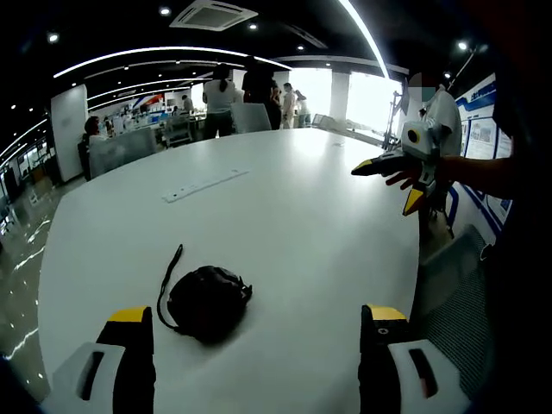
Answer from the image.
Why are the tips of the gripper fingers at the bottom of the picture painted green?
The tips of those gripper fingers are yellow, not green.
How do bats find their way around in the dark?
Many bats make high-pitched calls and listen for the echoes.
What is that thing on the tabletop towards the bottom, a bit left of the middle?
It is a small, rounded black pouch-like item with a cord loop.
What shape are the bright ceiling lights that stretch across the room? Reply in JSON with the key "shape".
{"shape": "long thin strips"}
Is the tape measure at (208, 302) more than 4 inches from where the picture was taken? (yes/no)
yes
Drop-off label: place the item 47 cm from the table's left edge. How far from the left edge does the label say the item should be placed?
47 cm
